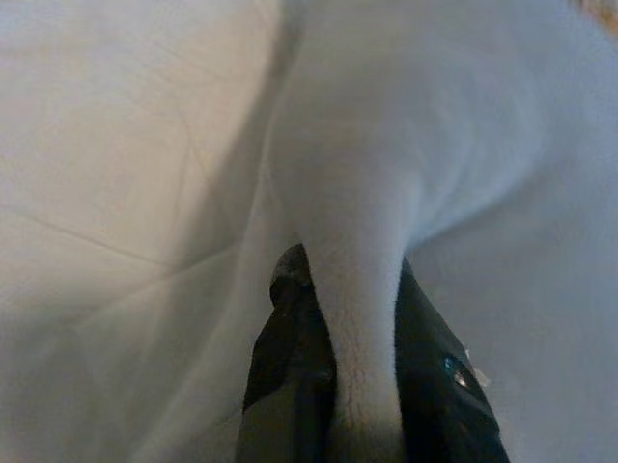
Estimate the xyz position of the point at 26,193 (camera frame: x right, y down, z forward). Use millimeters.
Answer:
(-120, -17, 163)

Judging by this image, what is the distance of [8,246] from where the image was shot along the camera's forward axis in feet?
0.511

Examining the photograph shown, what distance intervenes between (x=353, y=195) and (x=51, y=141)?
0.165 meters

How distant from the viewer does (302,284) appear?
0.218 ft

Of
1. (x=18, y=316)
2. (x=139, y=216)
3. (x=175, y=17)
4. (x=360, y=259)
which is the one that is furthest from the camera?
(x=175, y=17)

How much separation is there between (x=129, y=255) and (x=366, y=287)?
0.145 m

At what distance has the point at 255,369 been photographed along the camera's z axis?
62mm

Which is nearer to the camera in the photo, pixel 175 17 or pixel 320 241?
pixel 320 241

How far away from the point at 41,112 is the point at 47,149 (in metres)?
0.018

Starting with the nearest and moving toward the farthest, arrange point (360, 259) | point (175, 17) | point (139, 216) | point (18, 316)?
point (360, 259) < point (18, 316) < point (139, 216) < point (175, 17)

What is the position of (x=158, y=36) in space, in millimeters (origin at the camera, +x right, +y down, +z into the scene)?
(-85, -109, 214)

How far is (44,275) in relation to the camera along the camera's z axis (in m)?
0.158

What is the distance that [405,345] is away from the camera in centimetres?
6.1

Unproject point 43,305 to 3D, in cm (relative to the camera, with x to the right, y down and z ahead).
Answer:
(-10.7, 2.9, 15.5)

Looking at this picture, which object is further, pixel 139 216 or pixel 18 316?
pixel 139 216

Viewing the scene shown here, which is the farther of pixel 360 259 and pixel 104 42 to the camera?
pixel 104 42

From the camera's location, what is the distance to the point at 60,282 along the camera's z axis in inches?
6.31

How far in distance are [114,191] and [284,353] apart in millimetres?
153

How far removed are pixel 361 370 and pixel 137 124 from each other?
0.181 meters

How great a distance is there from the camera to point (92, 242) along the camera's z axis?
0.170m

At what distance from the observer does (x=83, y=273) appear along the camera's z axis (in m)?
0.165

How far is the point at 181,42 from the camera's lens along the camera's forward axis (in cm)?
22.0

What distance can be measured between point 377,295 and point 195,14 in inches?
9.16
